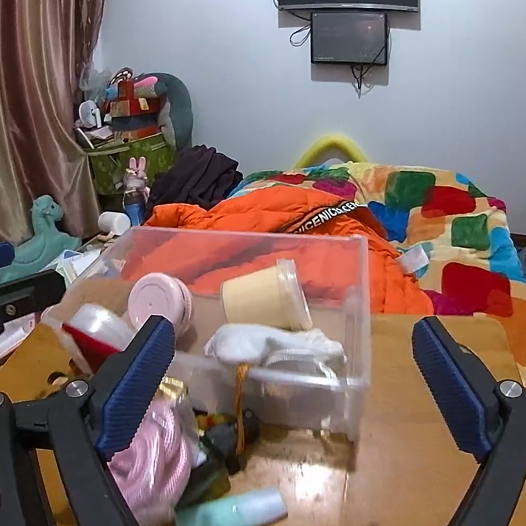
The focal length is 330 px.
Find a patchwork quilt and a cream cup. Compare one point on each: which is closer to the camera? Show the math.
Patchwork quilt: pixel (455, 220), depth: about 73.0 cm
Cream cup: pixel (262, 297), depth: about 25.9 cm
Depths: 25.9 < 73.0
Closer to the camera: cream cup
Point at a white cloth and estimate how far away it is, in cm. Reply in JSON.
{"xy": [265, 340], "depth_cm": 19.5}
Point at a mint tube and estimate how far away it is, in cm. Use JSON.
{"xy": [234, 513], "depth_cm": 14.2}
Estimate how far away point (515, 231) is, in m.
1.722
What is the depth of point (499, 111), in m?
1.441
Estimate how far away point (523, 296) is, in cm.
52.5
